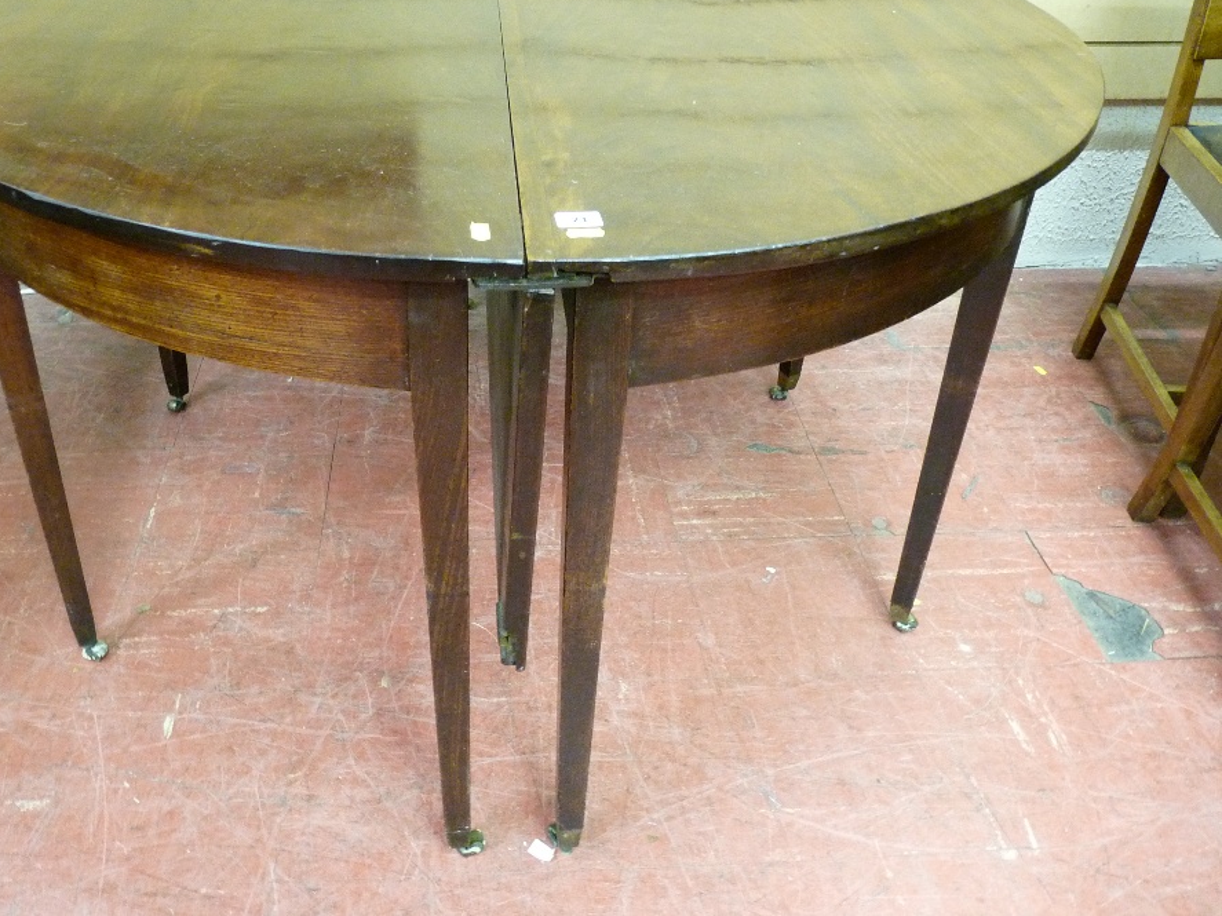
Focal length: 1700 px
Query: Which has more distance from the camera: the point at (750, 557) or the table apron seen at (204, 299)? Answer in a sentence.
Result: Of the pair the table apron seen at (204, 299) and the point at (750, 557), the one farther out is the point at (750, 557).
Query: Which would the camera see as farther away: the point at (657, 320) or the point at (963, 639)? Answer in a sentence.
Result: Of the point at (657, 320) and the point at (963, 639), the one sitting further away is the point at (963, 639).
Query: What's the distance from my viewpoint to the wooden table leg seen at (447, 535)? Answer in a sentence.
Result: The wooden table leg seen at (447, 535) sits 6.1ft from the camera.
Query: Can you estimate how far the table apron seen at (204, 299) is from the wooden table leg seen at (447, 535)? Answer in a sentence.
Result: The distance of the wooden table leg seen at (447, 535) from the table apron seen at (204, 299) is about 1.2ft.
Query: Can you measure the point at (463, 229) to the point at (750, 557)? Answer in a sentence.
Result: The point at (463, 229) and the point at (750, 557) sit about 4.0ft from each other.
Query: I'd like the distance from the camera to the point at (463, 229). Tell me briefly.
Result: From the lens, the point at (463, 229) is about 5.4ft away.
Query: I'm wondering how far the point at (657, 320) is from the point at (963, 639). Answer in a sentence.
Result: The actual distance between the point at (963, 639) and the point at (657, 320) is close to 3.5ft.
